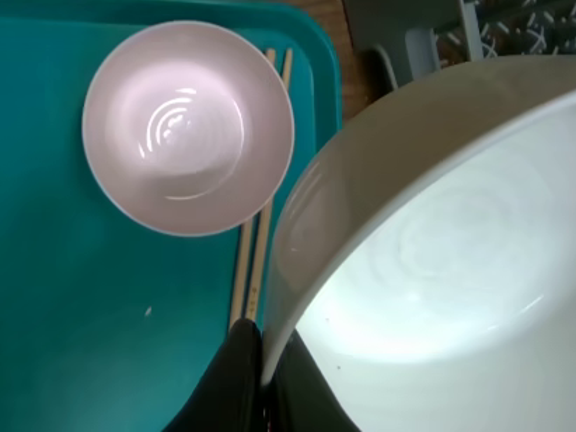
is the smaller white bowl at (187, 110) less than 0.073 meters across
a. No
b. Yes

a

Measured from the camera, is the large white bowl at (489, 284) closer or farther than the smaller white bowl at (187, 110)?
a. farther
b. closer

b

In the image, is the large white bowl at (489, 284) down or up with respect to the smaller white bowl at (187, 110)?
a. up
b. down

b

Could you check if the smaller white bowl at (187, 110) is to the left or right of the large white bowl at (489, 284) in this image?
a. left
b. right

a

